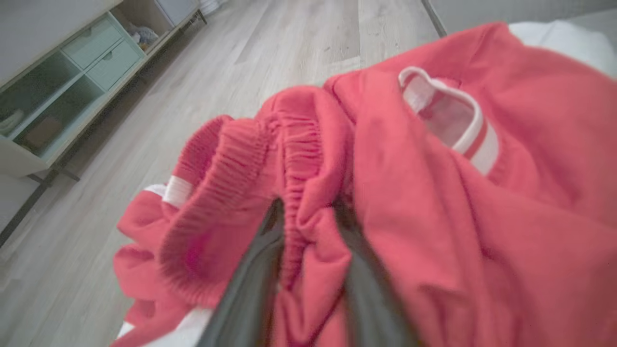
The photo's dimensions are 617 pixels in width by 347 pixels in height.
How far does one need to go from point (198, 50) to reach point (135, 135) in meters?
0.95

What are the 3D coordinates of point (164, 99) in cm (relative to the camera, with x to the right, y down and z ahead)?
(-91.7, -53.9, 147.9)

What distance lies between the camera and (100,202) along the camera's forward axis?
1.04 metres

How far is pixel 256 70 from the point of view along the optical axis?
1.24 meters

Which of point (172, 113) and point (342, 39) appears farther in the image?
point (172, 113)

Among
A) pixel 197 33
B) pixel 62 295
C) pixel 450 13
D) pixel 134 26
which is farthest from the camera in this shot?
pixel 197 33

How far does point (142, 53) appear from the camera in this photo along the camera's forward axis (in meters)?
1.60

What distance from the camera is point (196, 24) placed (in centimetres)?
242.1

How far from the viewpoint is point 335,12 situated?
1318mm

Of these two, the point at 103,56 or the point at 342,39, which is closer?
the point at 342,39

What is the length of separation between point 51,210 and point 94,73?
81.0cm

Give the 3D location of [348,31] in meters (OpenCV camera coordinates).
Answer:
(0.194, -0.742, 1.129)

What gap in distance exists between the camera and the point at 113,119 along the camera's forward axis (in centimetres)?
161.5

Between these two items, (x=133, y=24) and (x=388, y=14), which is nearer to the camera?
(x=388, y=14)

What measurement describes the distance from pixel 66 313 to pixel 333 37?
1.53 meters

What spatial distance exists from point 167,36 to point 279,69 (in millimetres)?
1421

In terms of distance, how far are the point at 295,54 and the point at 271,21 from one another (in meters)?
0.68

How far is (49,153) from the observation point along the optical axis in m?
1.16

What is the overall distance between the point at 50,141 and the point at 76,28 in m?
0.65

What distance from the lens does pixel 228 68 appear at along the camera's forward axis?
1.40 metres

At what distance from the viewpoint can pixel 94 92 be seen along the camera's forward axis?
1368 millimetres

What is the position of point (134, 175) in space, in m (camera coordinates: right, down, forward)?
(-0.801, -0.038, 1.067)

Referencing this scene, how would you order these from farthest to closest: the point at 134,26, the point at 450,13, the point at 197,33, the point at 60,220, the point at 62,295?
the point at 197,33 → the point at 134,26 → the point at 60,220 → the point at 62,295 → the point at 450,13
